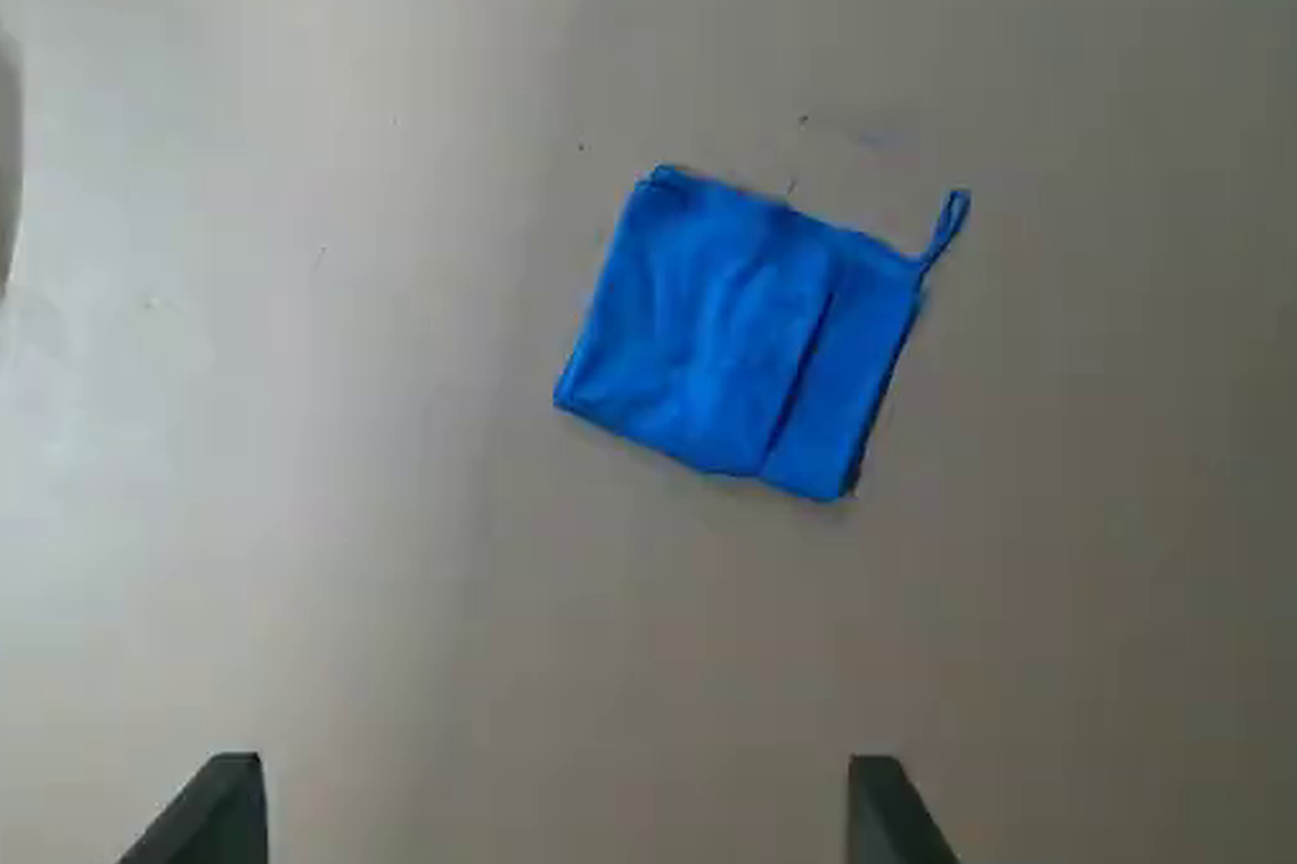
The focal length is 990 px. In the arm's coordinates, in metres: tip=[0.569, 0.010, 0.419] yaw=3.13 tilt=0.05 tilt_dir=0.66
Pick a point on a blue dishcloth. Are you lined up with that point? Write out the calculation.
Blue dishcloth: at (747, 324)
Going straight down, the gripper lands at: (631, 412)
Gap right in the image ≈ 0.063 m
Gap up in the image ≈ 0.049 m
Image right, in the arm's axes = (cos(yaw), sin(yaw)) = (cos(3.13), sin(3.13)) = (-1.000, 0.012)
Image up, in the arm's axes = (-sin(yaw), cos(yaw)) = (-0.012, -1.000)
Move = gap right × image right + gap up × image up = 0.063 × (-1.000, 0.012) + 0.049 × (-0.012, -1.000) = (-0.064, -0.048) m
Target = tip + move = (0.569, 0.010) + (-0.064, -0.048) = (0.505, -0.038) m
Distance to move = √((-0.064)² + (-0.048)²) = 0.080 m
Lined up (within 0.02 m)? 0.080 ≥ 0.02, so no
